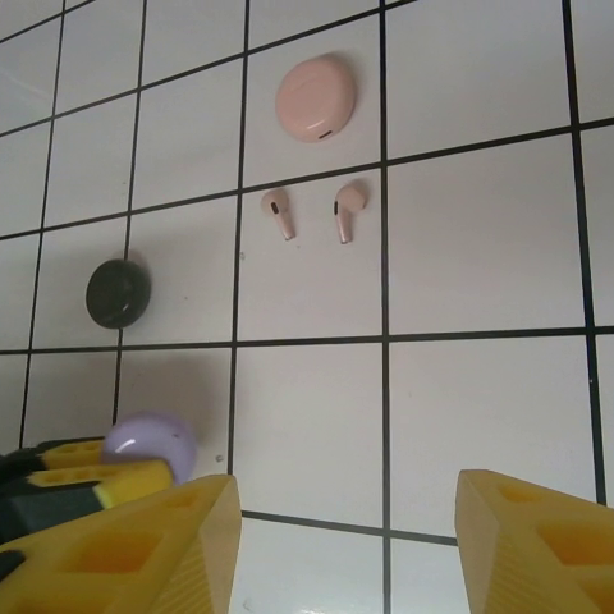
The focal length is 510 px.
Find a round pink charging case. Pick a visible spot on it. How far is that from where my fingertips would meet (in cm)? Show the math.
Where the fingertips would meet: pixel (347, 498), depth: about 9.3 cm
Round pink charging case: pixel (317, 90), depth: about 29.4 cm
Forward = object depth - fingertip depth = 29.4 - 9.3 = 20.1 cm
Right of the fingertips: about -1.3 cm
Down from the fingertips: about -16.4 cm
Straight-line distance = sqrt(forward^2 + right^2 + down^2) = sqrt(20.1^2 + (-1.3)^2 + (-16.4)^2) = 26.0 cm
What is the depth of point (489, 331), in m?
0.25
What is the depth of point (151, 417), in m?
0.26
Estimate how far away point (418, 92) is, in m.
0.28
